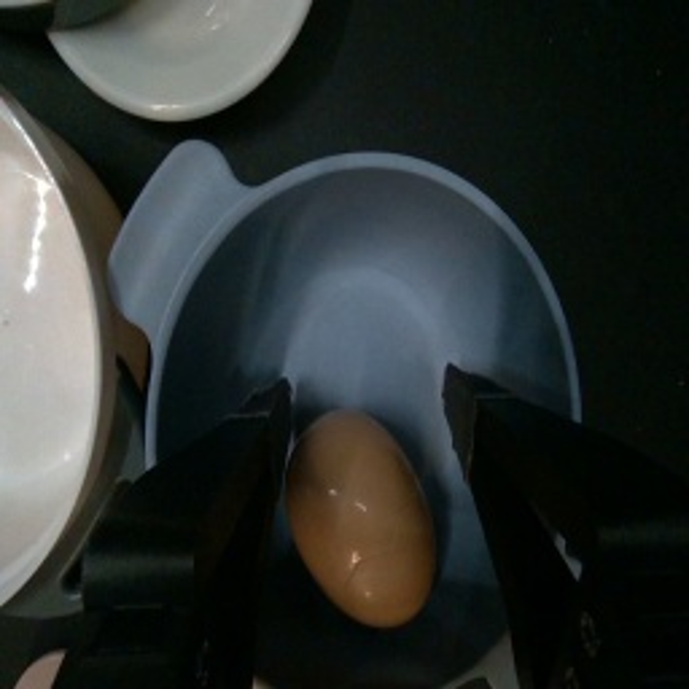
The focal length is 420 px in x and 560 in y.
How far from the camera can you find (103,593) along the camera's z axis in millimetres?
71

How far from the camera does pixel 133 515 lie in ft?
0.250

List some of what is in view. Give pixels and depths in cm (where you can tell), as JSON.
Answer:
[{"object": "tan egg", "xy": [364, 515]}, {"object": "white bowl", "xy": [41, 407], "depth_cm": 15.8}, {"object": "grey-blue bowl", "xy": [364, 257]}, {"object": "white dish", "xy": [176, 57], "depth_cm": 15.2}]

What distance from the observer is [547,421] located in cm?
10.0

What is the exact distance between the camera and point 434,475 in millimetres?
162

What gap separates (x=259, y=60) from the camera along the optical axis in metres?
0.147

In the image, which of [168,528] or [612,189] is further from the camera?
[612,189]

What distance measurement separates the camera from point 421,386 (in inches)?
6.34

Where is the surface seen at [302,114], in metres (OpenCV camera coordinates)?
(-0.016, -0.067, 0.162)

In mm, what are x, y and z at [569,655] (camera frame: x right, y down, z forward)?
(43, 45, 80)

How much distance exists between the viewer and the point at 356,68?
16.2cm

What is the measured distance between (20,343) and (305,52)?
13.5cm

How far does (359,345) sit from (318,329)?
0.62 inches

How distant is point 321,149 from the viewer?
0.538 ft

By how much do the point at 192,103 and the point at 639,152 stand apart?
176 mm

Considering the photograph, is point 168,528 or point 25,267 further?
point 25,267

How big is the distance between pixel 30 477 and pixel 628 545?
7.43 inches
